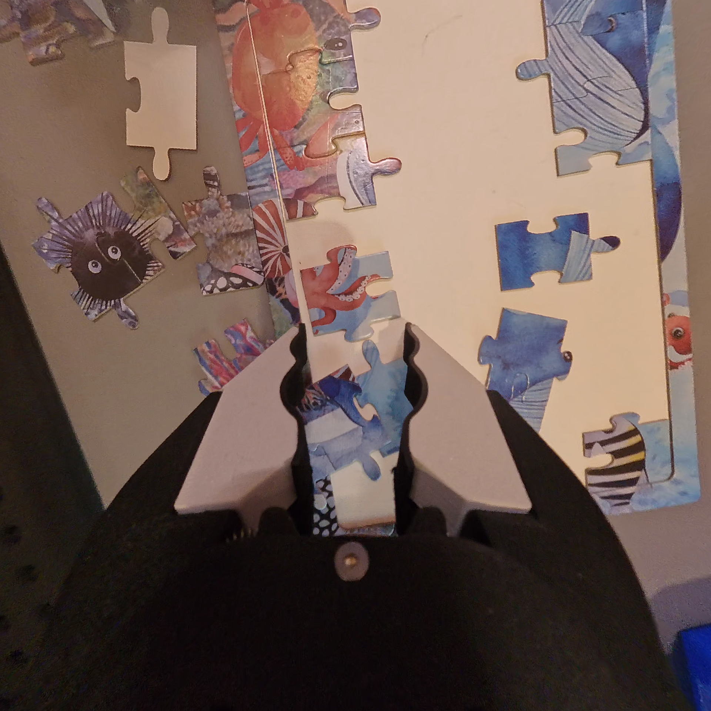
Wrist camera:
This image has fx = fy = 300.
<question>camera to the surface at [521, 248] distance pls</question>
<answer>About 15.4cm.</answer>
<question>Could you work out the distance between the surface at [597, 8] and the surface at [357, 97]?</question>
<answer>It comes to 12.3cm.</answer>
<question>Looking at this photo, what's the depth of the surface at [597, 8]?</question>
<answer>Depth: 14.4cm.</answer>
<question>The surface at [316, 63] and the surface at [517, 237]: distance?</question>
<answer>They're about 13.1cm apart.</answer>
